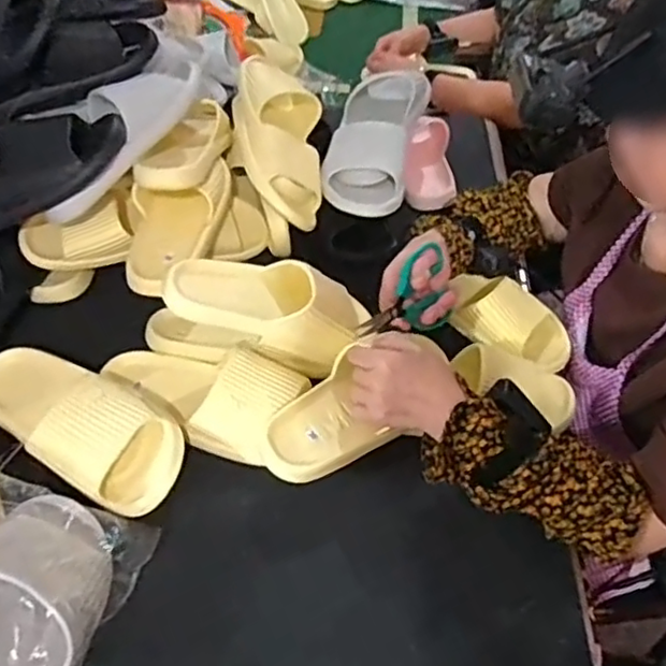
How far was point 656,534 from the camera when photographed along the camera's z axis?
61.3 cm

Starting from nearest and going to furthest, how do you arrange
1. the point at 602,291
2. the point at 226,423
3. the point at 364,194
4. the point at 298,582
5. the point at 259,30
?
1. the point at 298,582
2. the point at 226,423
3. the point at 602,291
4. the point at 364,194
5. the point at 259,30

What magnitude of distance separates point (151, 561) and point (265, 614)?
11.3cm

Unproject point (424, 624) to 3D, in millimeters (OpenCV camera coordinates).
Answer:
(83, 263, 607)

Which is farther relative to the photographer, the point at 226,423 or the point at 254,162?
the point at 254,162

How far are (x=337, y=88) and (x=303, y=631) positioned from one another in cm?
118.6

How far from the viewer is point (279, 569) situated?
614 millimetres

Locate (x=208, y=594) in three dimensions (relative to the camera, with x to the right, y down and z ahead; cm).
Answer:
(-10.9, 23.0, 59.9)

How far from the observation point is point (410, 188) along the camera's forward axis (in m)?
1.03

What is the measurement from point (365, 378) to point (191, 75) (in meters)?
0.44

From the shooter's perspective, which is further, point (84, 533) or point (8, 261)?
point (8, 261)

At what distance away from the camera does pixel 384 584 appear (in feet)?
2.04

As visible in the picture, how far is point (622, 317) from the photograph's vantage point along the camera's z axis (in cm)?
75.8

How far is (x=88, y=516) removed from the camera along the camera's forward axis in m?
0.62

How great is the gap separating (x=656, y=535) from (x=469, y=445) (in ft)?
0.63

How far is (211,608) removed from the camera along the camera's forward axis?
593mm

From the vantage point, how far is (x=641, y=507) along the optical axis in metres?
0.61

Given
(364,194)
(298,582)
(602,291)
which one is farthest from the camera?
(364,194)

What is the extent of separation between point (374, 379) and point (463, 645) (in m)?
0.25

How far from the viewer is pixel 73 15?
80.0 centimetres

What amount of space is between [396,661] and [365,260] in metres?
0.49

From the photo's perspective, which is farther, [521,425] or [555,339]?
[555,339]

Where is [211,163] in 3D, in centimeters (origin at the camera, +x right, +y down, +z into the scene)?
(-14.7, -20.5, 83.1)
